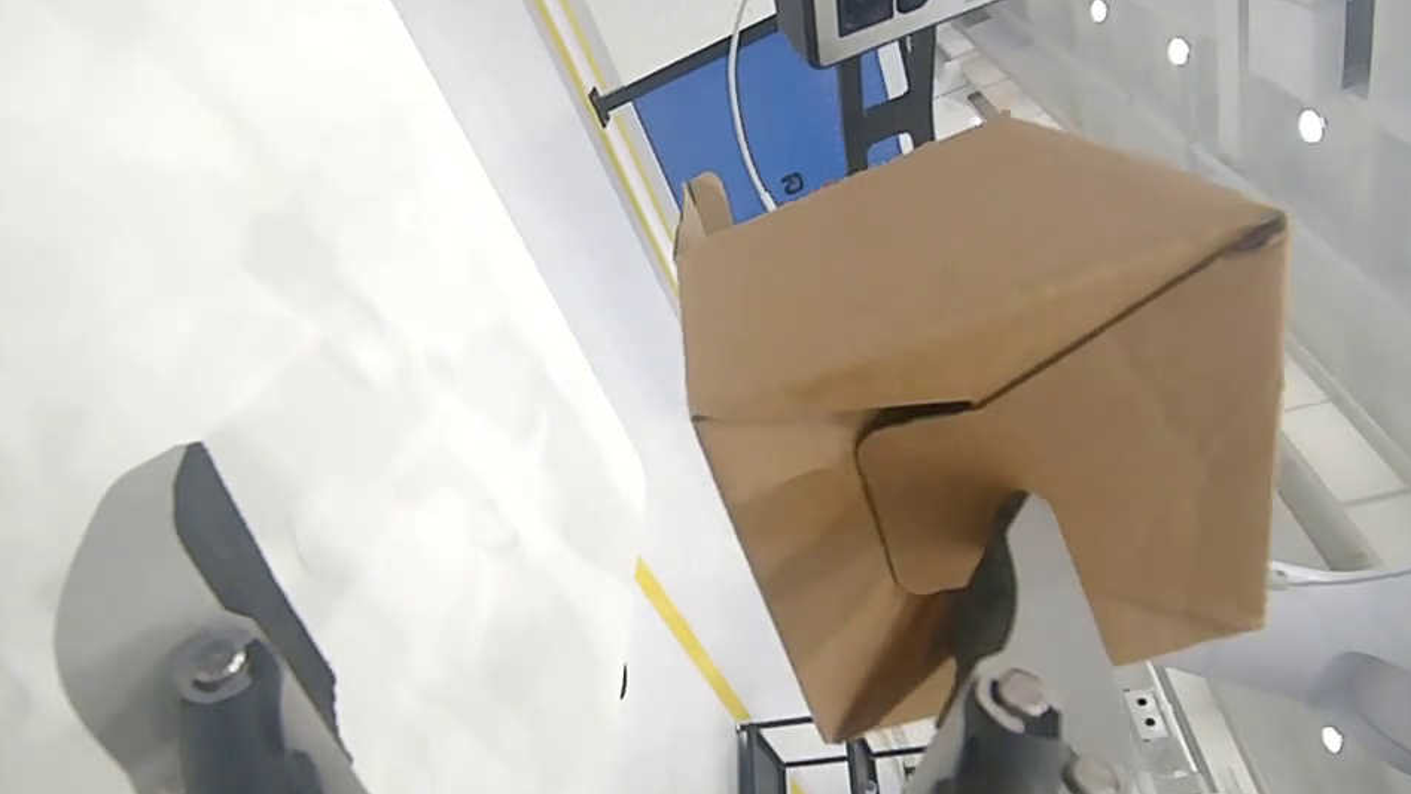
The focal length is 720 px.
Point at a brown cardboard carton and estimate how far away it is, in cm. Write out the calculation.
Pixel: (997, 312)
Edges: (713, 470), (1282, 356)
Size in pixels = sqrt((1282 - 713)^2 + (470 - 356)^2) = 580 px
True size ≈ 8.0 cm
Distance from the camera = focal length * true size / size in pixels = 720 * 8.0 / 580 = 9.9 cm
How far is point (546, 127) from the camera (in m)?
2.39
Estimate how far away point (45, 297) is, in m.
0.22
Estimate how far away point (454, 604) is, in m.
0.38
